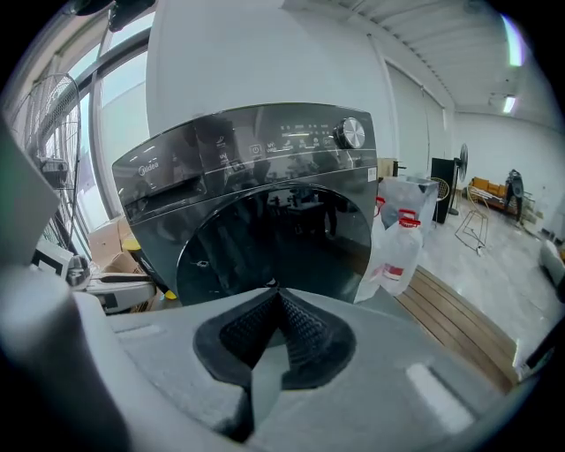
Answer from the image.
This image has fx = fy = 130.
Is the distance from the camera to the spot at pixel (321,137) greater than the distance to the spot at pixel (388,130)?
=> No
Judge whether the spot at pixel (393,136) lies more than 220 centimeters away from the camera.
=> No
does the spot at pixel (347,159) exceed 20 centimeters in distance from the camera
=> Yes
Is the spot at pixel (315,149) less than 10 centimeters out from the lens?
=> No
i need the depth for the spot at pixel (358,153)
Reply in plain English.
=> The spot at pixel (358,153) appears at a camera distance of 24.9 centimeters.
